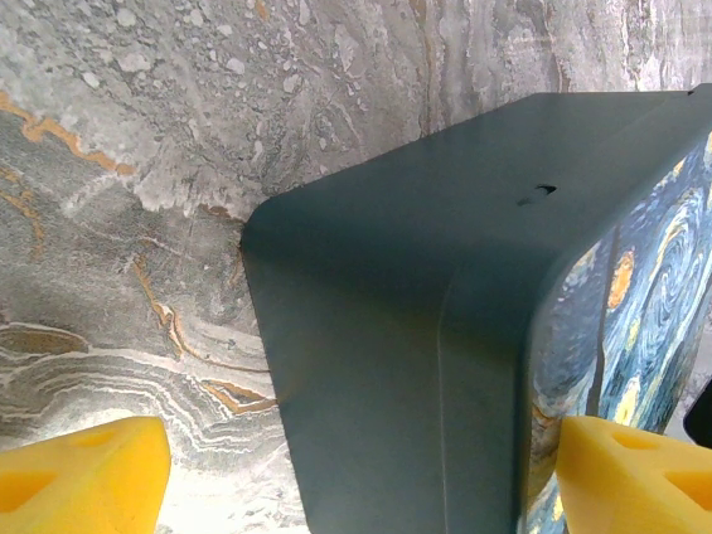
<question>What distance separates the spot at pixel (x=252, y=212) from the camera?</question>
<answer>Relative to the camera, the spot at pixel (x=252, y=212) sits at a depth of 11.9 cm.</answer>
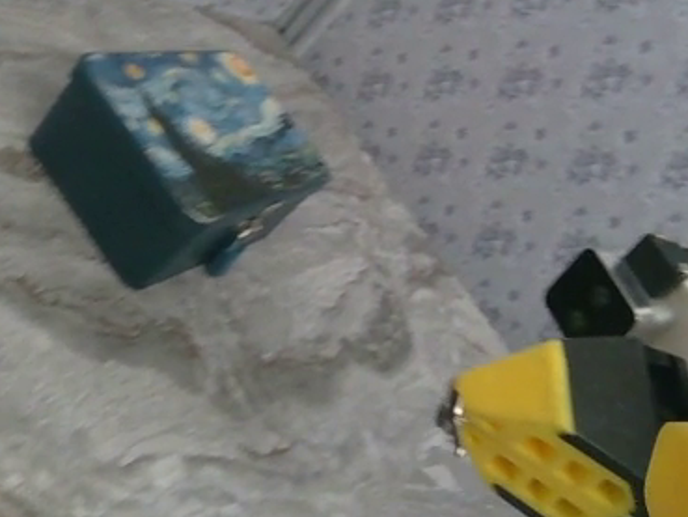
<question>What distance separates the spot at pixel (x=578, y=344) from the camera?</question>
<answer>Relative to the camera, the spot at pixel (x=578, y=344) sits at a depth of 24.7 cm.</answer>
